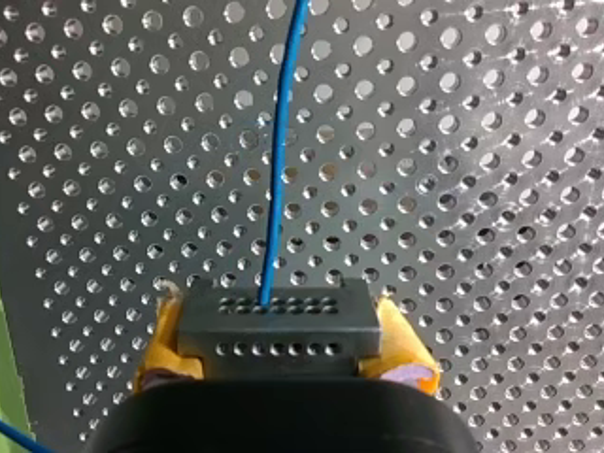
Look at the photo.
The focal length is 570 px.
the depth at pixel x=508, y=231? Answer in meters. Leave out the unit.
0.306

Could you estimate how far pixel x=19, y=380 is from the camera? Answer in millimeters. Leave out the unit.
353

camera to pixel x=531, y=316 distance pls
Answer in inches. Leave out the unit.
12.7

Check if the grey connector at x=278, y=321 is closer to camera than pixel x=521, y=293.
yes

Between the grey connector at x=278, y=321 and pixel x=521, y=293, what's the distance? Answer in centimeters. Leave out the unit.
23.6

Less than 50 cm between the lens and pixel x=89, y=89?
yes

